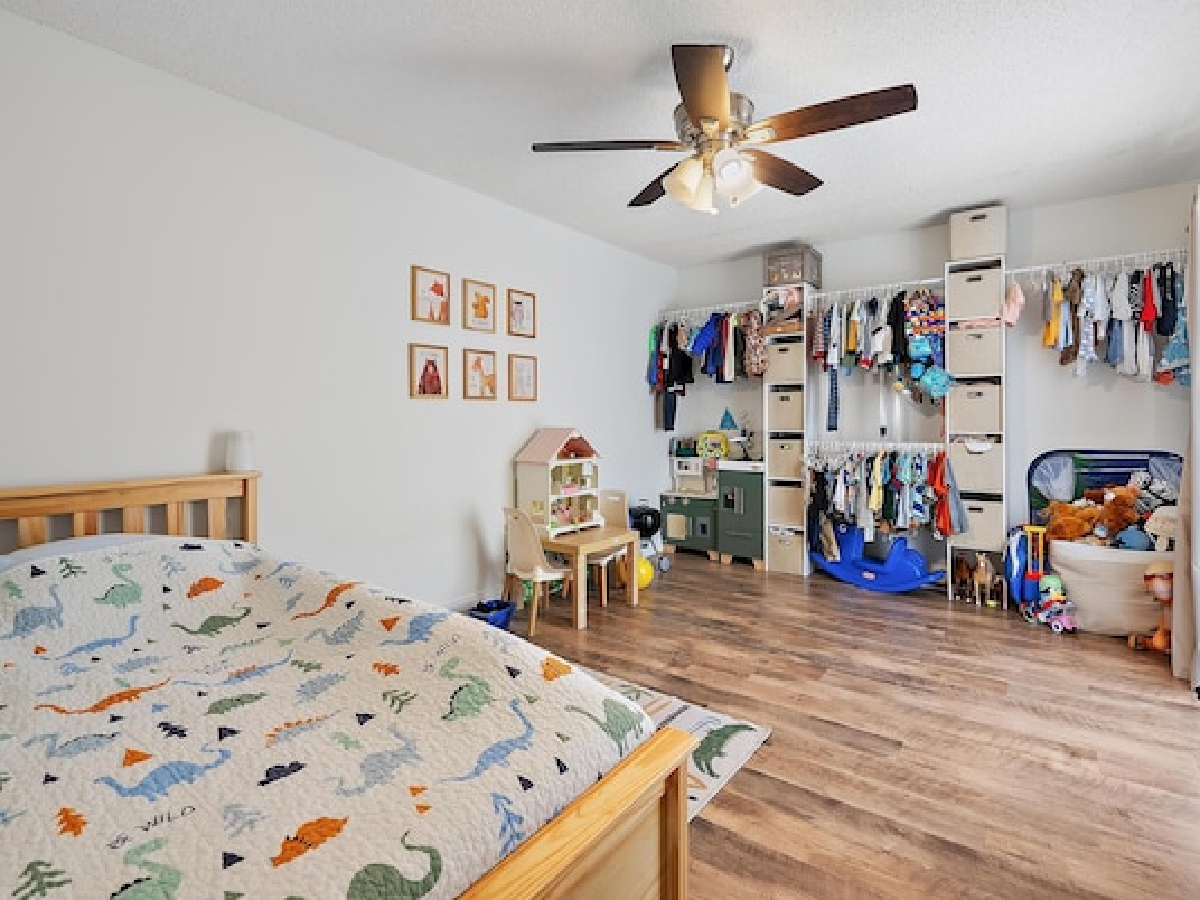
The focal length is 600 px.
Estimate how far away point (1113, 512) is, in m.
3.37
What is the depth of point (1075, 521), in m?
3.47
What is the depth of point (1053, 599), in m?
3.31
